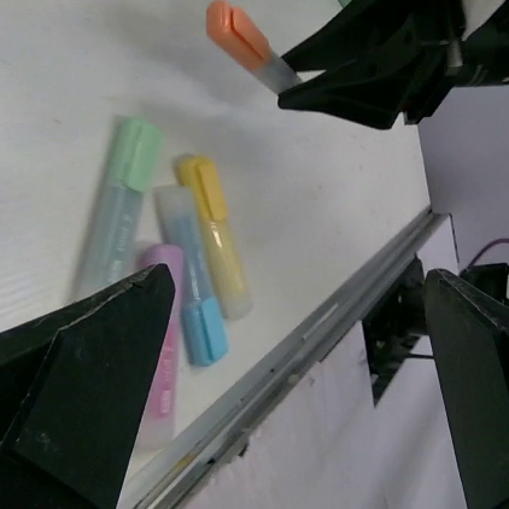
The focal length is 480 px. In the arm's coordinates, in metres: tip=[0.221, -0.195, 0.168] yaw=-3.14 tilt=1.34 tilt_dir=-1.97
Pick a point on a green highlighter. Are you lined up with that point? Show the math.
Green highlighter: pixel (109, 258)
Where the gripper would land, going straight down: (31, 294)
Offset right in the picture ≈ 0.031 m
Offset up in the picture ≈ 0.020 m
Picture right, in the arm's axes = (cos(yaw), sin(yaw)) = (cos(-3.14), sin(-3.14)) = (-1.000, -0.002)
Picture up, in the arm's axes = (-sin(yaw), cos(yaw)) = (0.002, -1.000)
Move = offset right * picture right + offset up * picture up = 0.031 * (-1.000, -0.002) + 0.020 * (0.002, -1.000) = (-0.031, -0.020) m
Target = tip + move = (0.221, -0.195) + (-0.031, -0.020) = (0.190, -0.215) m
Distance to move = sqrt((-0.031)^2 + (-0.020)^2) = 0.037 m
Lined up (within 0.02 m)? 0.037 >= 0.02, so no
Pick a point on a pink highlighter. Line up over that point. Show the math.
Pink highlighter: pixel (157, 427)
Where the gripper would land, going straight down: (31, 294)
Offset right in the picture ≈ 0.076 m
Offset up in the picture ≈ -0.071 m
Picture right, in the arm's axes = (cos(yaw), sin(yaw)) = (cos(-3.14), sin(-3.14)) = (-1.000, -0.002)
Picture up, in the arm's axes = (-sin(yaw), cos(yaw)) = (0.002, -1.000)
Move = offset right * picture right + offset up * picture up = 0.076 * (-1.000, -0.002) + (-0.071) * (0.002, -1.000) = (-0.076, 0.071) m
Target = tip + move = (0.221, -0.195) + (-0.076, 0.071) = (0.145, -0.124) m
Distance to move = sqrt((-0.076)^2 + 0.071^2) = 0.104 m
Lined up before moving (within 0.02 m)? 0.104 >= 0.02, so no
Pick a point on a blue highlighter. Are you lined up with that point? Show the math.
Blue highlighter: pixel (205, 337)
Where the gripper would land, going straight down: (31, 294)
Offset right in the picture ≈ 0.107 m
Offset up in the picture ≈ -0.020 m
Picture right, in the arm's axes = (cos(yaw), sin(yaw)) = (cos(-3.14), sin(-3.14)) = (-1.000, -0.002)
Picture up, in the arm's axes = (-sin(yaw), cos(yaw)) = (0.002, -1.000)
Move = offset right * picture right + offset up * picture up = 0.107 * (-1.000, -0.002) + (-0.020) * (0.002, -1.000) = (-0.107, 0.020) m
Target = tip + move = (0.221, -0.195) + (-0.107, 0.020) = (0.114, -0.175) m
Distance to move = sqrt((-0.107)^2 + 0.020^2) = 0.109 m
Lined up (within 0.02 m)? 0.109 >= 0.02, so no
